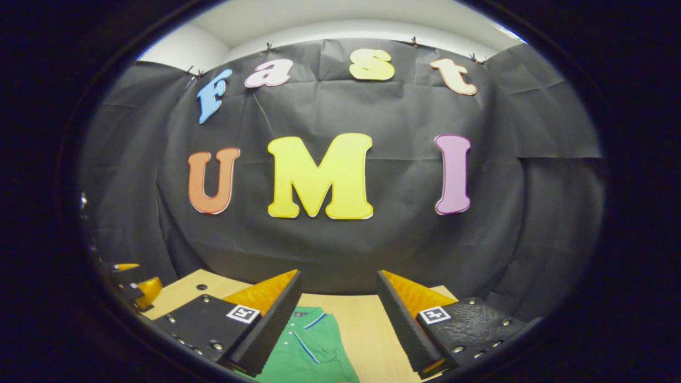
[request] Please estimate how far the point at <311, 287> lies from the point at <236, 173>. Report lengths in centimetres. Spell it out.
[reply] Fifty-five centimetres
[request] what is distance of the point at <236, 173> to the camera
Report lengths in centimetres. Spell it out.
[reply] Fifty-seven centimetres
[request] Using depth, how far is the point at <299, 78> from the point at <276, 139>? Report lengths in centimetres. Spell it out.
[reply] Thirty-four centimetres
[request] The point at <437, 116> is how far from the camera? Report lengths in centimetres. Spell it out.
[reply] Fifty-four centimetres
